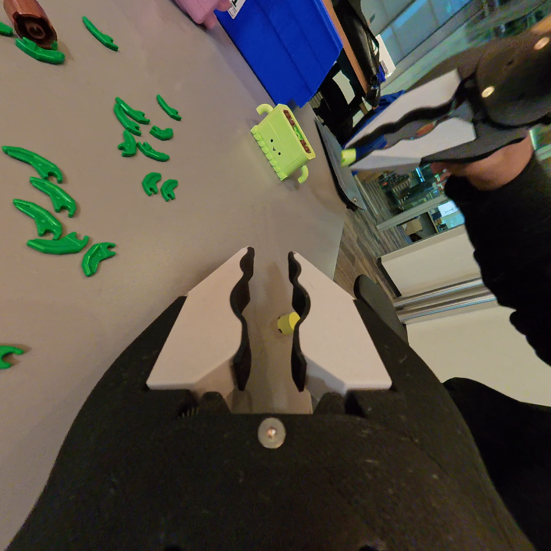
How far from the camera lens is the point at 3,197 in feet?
0.29

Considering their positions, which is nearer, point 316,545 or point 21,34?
point 316,545

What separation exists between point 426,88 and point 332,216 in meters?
0.18

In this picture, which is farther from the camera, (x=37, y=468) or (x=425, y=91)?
(x=425, y=91)

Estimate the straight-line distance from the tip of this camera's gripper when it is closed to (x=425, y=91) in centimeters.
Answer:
21.1

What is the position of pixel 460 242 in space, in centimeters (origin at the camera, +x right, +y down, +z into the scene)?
(205.3, -37.2, 257.0)

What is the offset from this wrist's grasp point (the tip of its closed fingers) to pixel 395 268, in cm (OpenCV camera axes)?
(158.2, -7.4, 289.3)

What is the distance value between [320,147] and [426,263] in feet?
9.70

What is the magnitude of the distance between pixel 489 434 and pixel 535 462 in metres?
0.03

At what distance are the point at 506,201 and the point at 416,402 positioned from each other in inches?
12.55

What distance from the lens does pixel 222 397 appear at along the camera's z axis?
5.9 centimetres

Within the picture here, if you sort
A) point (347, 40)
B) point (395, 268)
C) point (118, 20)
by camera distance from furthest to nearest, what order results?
point (395, 268) > point (347, 40) > point (118, 20)

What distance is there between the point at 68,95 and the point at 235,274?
0.434 feet

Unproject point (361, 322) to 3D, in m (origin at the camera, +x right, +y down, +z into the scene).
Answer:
(0.031, 0.017, 0.083)

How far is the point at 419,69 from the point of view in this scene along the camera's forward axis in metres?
4.40

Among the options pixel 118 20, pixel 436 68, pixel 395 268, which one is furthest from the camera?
pixel 395 268

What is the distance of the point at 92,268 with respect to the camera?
0.10 m

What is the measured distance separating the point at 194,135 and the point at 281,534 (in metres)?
0.23

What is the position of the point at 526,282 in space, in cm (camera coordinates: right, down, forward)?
(30.1, 0.8, 27.7)

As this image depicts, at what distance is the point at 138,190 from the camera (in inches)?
5.25

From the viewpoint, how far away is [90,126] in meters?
0.12

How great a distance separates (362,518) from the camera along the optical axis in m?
0.04

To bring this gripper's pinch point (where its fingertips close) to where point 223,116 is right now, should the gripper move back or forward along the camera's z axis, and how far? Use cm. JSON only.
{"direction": "forward", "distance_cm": 7.8}

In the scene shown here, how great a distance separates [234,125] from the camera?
240mm

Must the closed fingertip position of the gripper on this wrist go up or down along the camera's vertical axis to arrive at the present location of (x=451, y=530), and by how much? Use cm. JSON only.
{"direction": "down", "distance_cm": 5.7}

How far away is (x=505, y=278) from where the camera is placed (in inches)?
11.55

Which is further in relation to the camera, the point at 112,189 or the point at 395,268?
the point at 395,268
